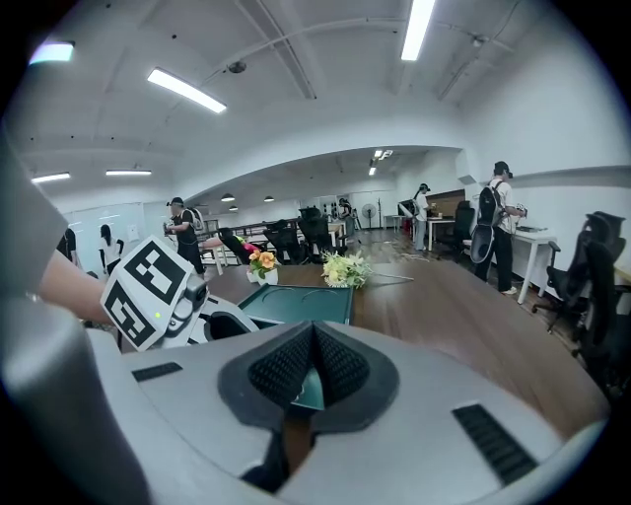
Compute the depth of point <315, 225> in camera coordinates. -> Close to 75.0 in.
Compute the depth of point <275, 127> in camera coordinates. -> Close to 94.8 in.
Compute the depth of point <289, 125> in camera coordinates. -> Close to 92.4 in.
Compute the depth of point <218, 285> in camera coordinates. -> Close to 24.1 in.
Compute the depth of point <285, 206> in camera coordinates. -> Close to 178.1 in.
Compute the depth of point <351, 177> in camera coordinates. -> Close to 185.9 in.
